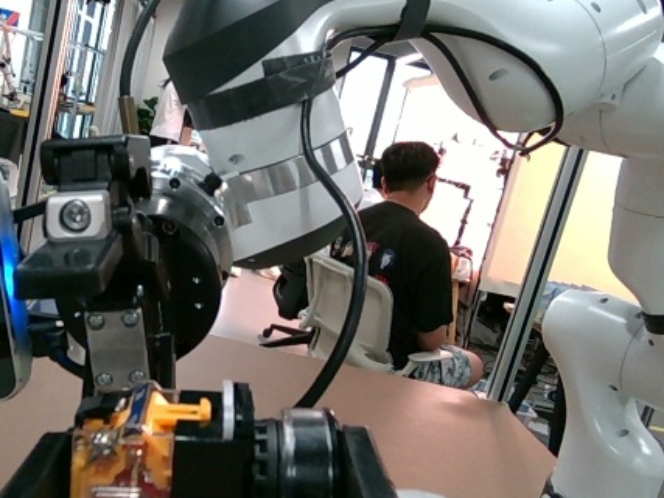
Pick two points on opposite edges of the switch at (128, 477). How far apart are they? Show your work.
Actual span ≈ 2.4 cm
Edge pixels: (72, 458), (169, 492)
Span in the image = √((169 − 72)² + (492 − 458)²) = 103 px
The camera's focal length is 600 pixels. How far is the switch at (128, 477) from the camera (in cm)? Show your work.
Distance from the camera = focal length × actual span / span in the image = 600 × 2.4 / 103 = 14.0 cm
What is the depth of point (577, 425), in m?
0.768
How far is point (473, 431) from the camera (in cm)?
124.5
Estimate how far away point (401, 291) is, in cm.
210.0
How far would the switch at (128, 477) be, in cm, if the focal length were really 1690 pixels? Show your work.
Distance from the camera = focal length × actual span / span in the image = 1690 × 2.4 / 103 = 39.4 cm
